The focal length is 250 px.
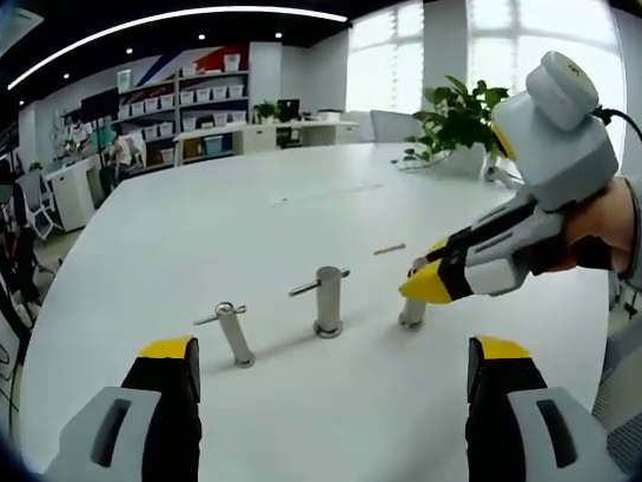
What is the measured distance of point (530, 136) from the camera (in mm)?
83

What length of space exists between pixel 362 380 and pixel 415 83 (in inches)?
138.09

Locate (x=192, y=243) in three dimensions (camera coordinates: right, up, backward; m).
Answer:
(-0.196, -0.005, -0.347)

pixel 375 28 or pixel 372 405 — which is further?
pixel 375 28

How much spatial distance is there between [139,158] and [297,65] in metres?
3.904

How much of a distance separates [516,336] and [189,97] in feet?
17.585

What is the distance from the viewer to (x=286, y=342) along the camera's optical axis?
0.205 meters

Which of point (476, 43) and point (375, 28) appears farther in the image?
point (375, 28)

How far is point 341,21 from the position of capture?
11.138 ft

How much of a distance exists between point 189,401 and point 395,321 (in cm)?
19.8

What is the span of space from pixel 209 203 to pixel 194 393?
477mm

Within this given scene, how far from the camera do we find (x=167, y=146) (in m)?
3.983

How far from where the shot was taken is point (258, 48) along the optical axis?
13.483 feet

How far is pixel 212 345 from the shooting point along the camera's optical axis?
19.5 centimetres

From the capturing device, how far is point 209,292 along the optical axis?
25.7cm

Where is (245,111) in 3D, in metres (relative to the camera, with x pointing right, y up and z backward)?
(-1.546, 2.606, -4.412)

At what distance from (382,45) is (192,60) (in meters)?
3.889

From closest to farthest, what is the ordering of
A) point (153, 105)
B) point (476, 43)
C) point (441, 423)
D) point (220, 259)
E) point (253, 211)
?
point (441, 423) < point (220, 259) < point (253, 211) < point (476, 43) < point (153, 105)

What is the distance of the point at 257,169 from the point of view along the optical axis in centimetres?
73.6

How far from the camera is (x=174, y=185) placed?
0.620 meters

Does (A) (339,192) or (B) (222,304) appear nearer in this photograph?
(B) (222,304)

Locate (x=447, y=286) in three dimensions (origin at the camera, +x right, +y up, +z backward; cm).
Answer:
(8.5, -3.2, -15.2)

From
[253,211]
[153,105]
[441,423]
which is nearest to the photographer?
[441,423]
